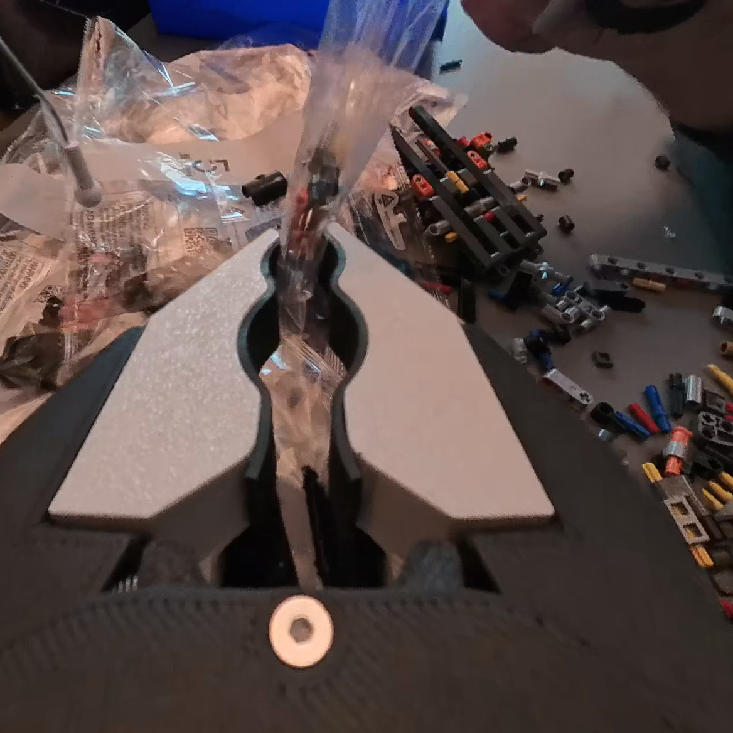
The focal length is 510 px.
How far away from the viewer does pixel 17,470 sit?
It's 6.7 centimetres away.
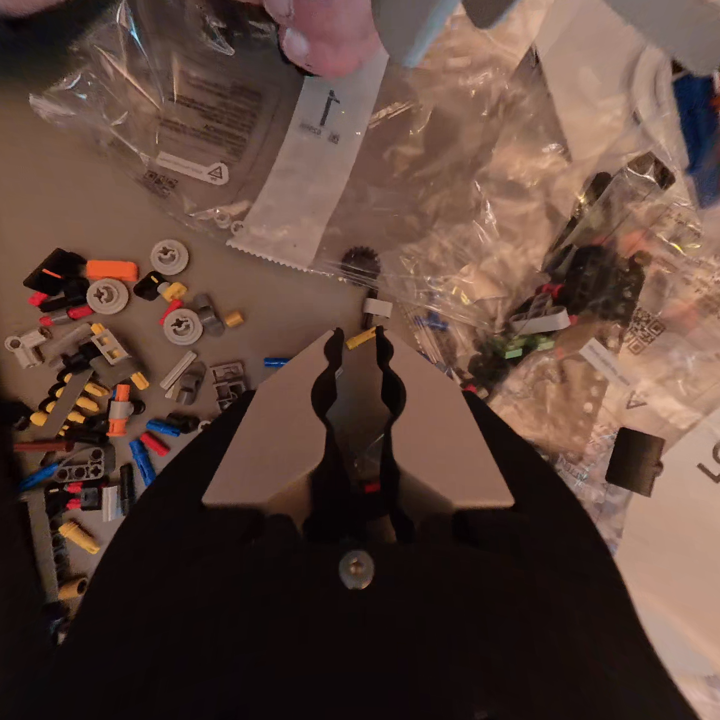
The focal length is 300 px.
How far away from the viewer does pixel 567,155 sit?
It's 17.1 centimetres away.
